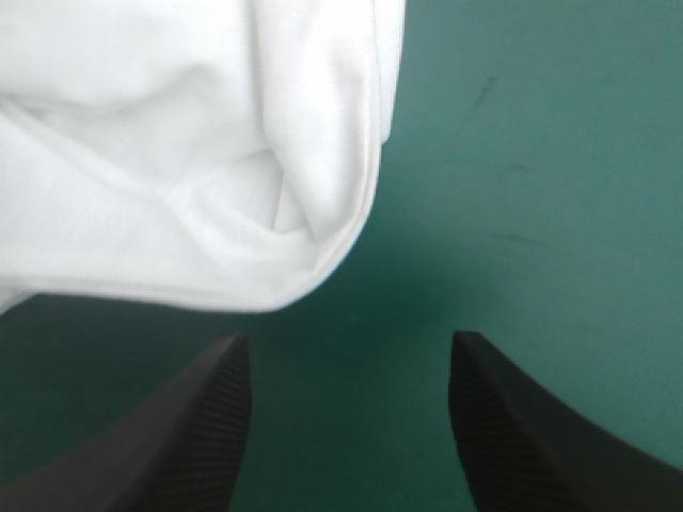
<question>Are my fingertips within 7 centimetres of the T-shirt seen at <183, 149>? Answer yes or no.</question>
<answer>No</answer>
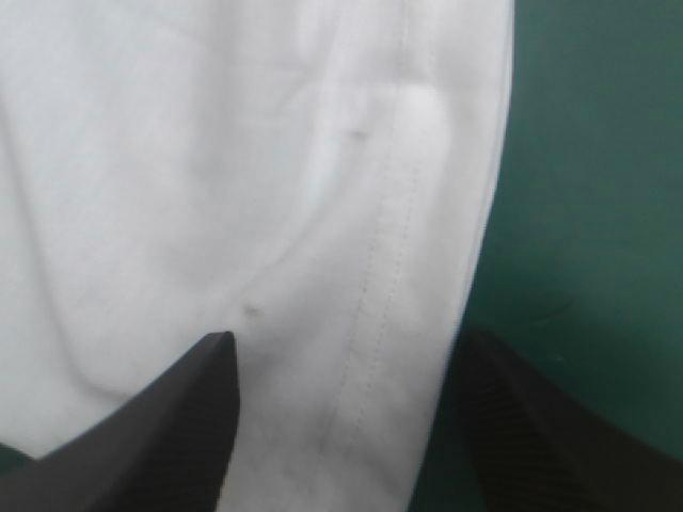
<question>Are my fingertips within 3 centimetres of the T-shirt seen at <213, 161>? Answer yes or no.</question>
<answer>No</answer>
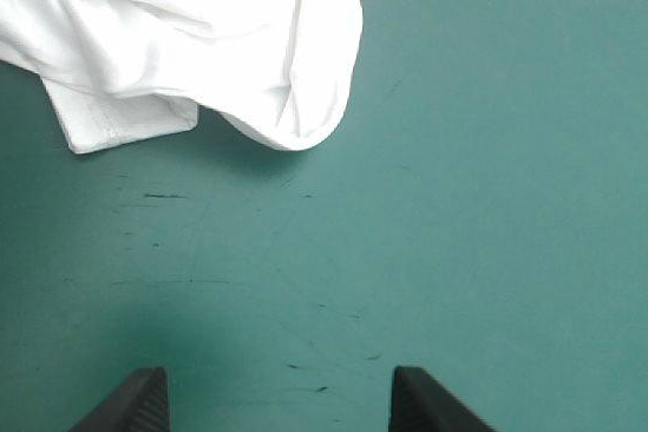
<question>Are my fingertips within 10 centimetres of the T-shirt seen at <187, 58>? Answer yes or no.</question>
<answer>No</answer>
